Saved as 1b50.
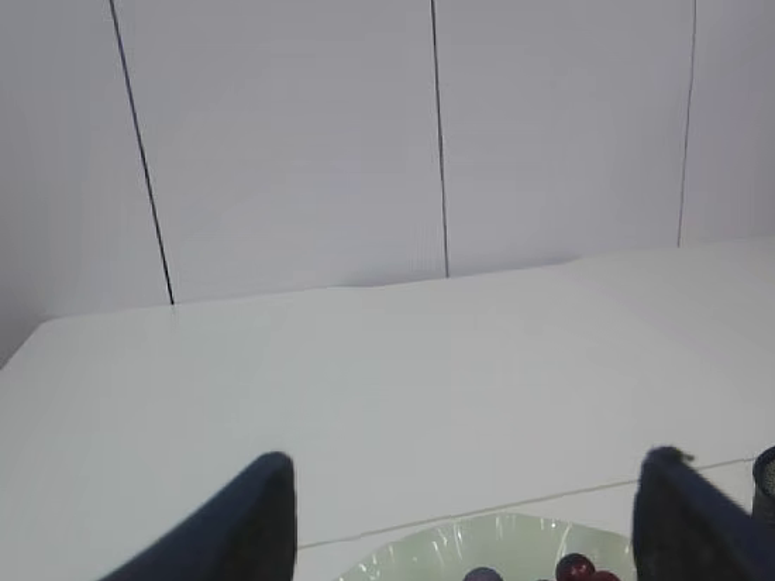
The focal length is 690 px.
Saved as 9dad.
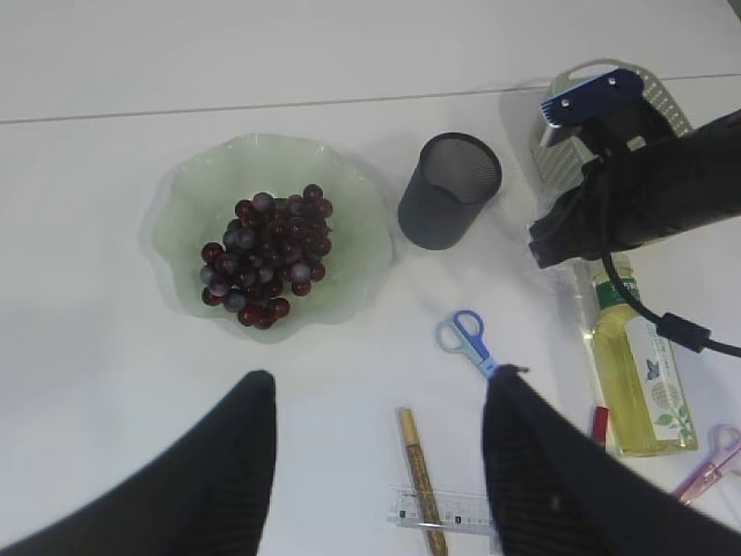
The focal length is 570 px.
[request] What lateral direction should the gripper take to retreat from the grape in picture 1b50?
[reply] Left.
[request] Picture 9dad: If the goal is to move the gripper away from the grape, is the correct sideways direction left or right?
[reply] Right.
